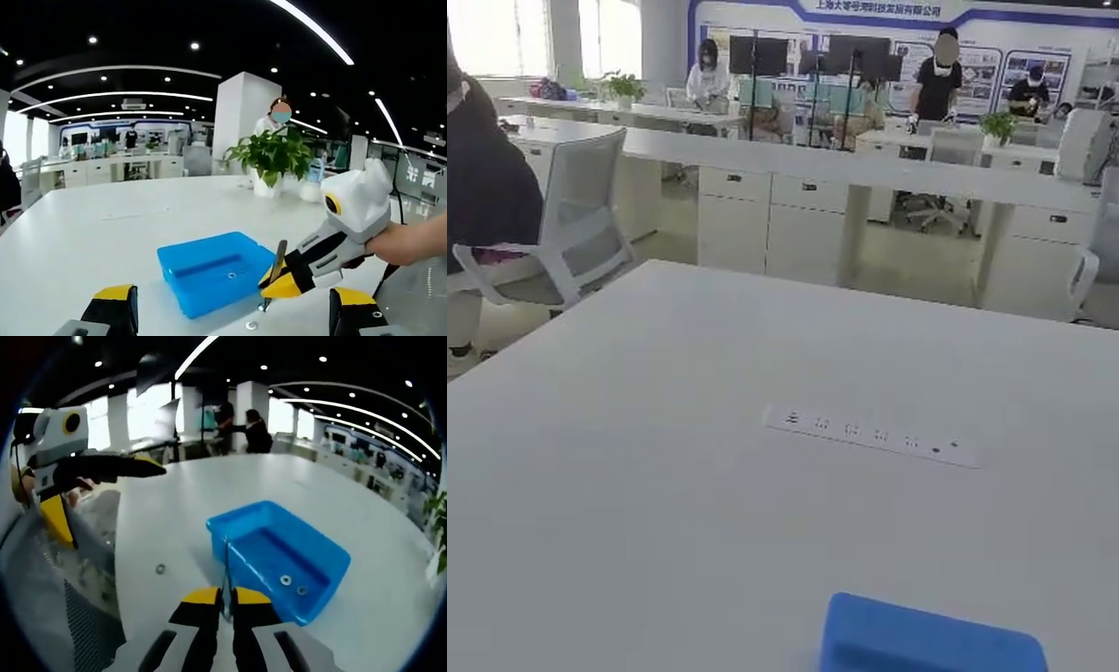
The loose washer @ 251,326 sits 0.17 metres from the camera.
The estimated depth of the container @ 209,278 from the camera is 0.26 metres.
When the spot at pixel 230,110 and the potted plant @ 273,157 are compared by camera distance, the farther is the spot at pixel 230,110.
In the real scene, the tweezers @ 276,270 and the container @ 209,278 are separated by 0.13 metres, point to point.
